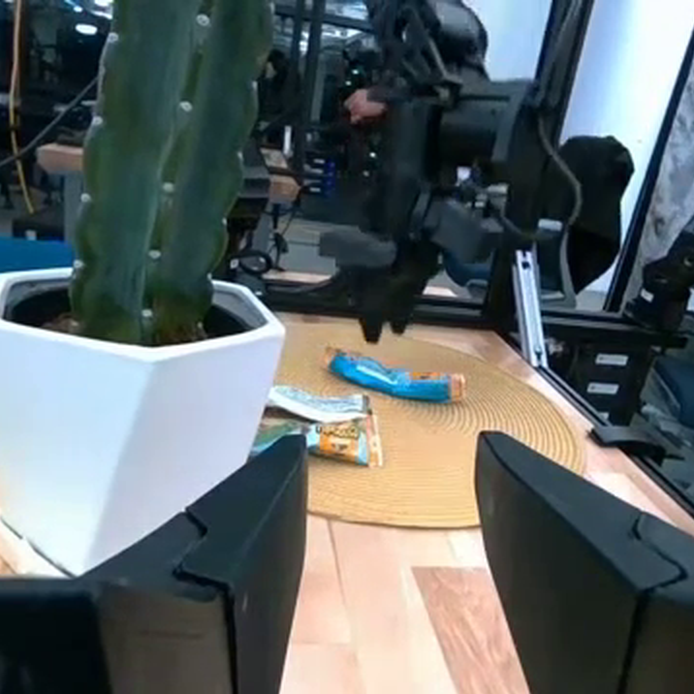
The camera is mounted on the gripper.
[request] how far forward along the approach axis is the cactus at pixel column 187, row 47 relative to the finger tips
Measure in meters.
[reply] 0.173m
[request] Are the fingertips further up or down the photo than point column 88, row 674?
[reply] up
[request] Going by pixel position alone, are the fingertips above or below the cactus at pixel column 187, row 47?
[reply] below
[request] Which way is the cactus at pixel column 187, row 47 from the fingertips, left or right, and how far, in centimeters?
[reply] left by 7.1cm
